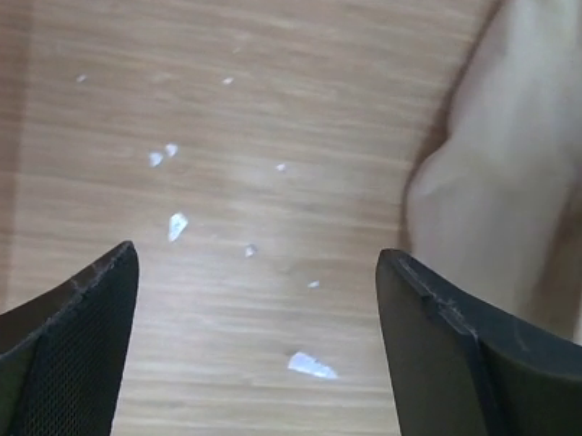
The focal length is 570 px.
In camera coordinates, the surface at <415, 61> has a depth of 14.0 in.
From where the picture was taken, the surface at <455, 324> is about 3.8 in away.
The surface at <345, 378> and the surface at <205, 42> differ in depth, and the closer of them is the surface at <205, 42>.
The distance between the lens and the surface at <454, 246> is 15.0 in.
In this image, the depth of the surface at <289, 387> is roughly 14.4 in.
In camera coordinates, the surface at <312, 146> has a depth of 13.6 in.
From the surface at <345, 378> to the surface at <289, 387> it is 1.5 in.
